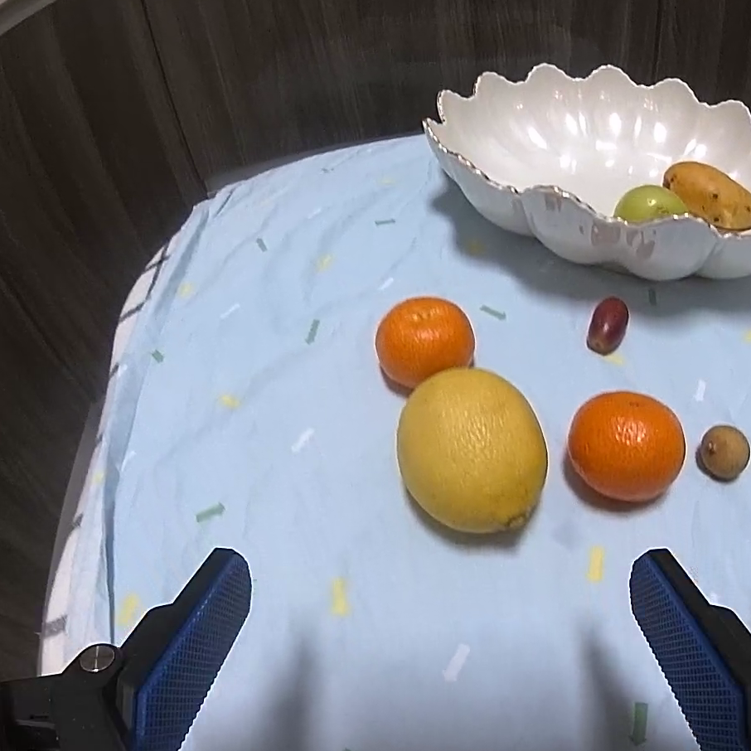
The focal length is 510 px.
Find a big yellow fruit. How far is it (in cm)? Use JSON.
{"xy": [471, 450], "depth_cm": 16.4}
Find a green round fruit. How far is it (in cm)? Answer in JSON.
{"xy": [646, 203], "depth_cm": 25.0}
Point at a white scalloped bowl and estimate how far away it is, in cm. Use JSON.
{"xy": [545, 154], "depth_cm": 37.2}
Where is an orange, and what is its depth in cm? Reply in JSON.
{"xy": [627, 443], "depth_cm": 17.5}
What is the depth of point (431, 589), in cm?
18.0
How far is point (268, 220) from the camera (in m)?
0.35
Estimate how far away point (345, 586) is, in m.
0.18
